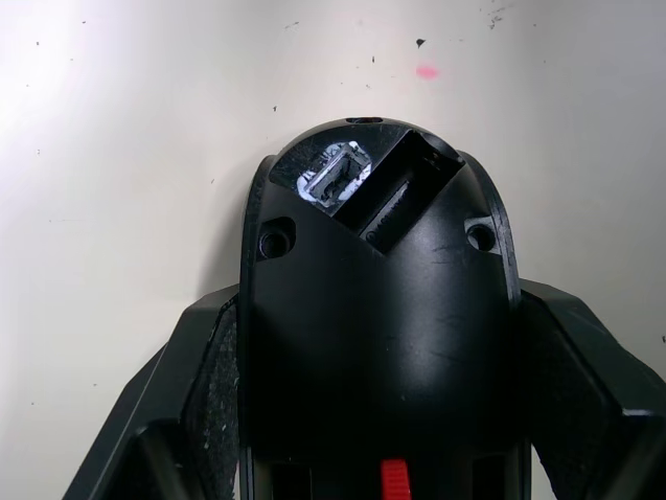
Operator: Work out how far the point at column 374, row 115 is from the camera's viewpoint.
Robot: 11.7 centimeters
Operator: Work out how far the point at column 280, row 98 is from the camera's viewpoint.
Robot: 12.1 centimeters
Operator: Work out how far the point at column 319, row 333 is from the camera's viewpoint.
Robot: 7.8 centimeters
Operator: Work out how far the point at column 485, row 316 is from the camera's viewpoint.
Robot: 7.9 centimeters
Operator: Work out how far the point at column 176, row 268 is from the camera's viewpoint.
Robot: 10.9 centimeters
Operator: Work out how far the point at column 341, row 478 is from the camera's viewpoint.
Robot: 7.3 centimeters
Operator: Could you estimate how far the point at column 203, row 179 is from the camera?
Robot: 11.5 centimeters
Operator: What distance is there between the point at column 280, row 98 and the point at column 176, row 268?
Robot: 5.7 centimeters
